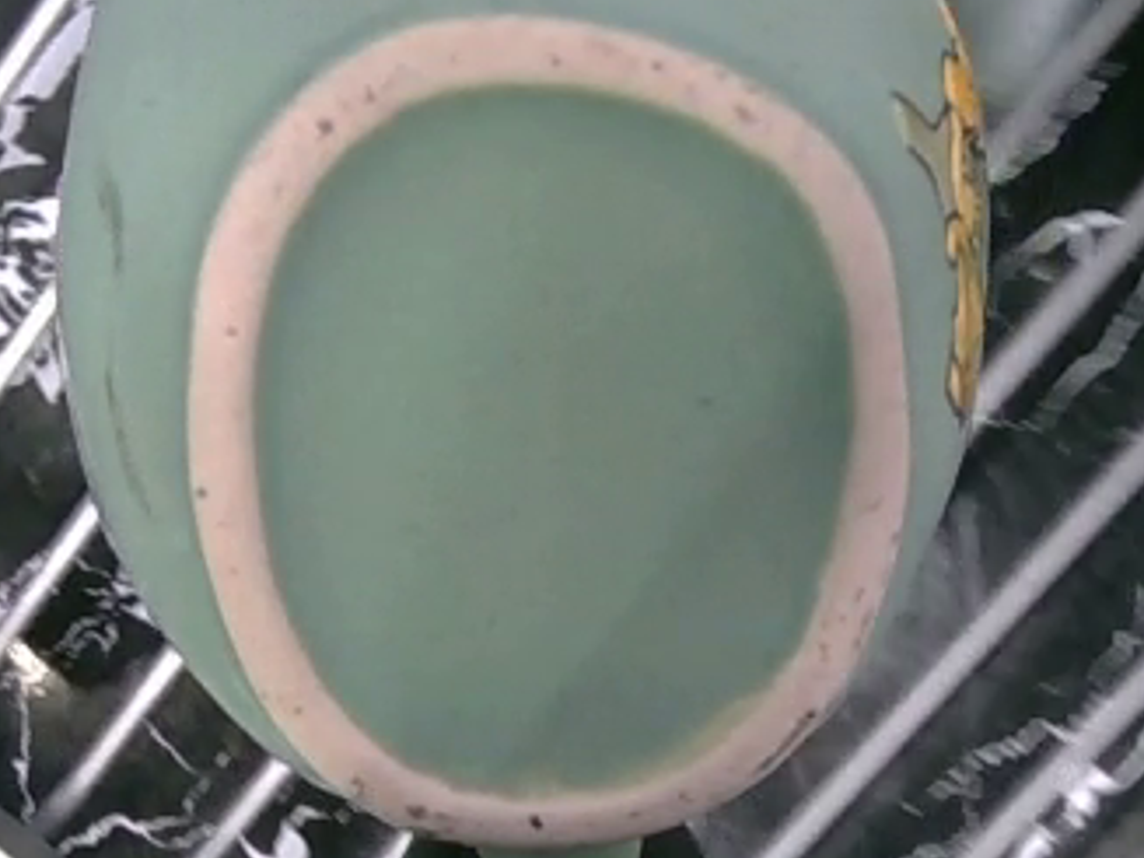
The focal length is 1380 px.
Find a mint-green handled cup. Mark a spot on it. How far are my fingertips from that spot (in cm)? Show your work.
Where the fingertips would meet: at (564, 810), depth ≈ 14.9 cm
Mint-green handled cup: at (523, 187), depth ≈ 7.8 cm
Forward = object depth - fingertip depth = 7.8 - 14.9 = -7.1 cm
Right of the fingertips ≈ -0.2 cm
Down from the fingertips ≈ -4.5 cm
Total distance = √(forward² + right² + down²) = √((-7.1)² + (-0.2)² + (-4.5)²) = 8.4 cm
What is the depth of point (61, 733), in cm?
26.8
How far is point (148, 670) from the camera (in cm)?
26.4
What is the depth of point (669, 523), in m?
0.09
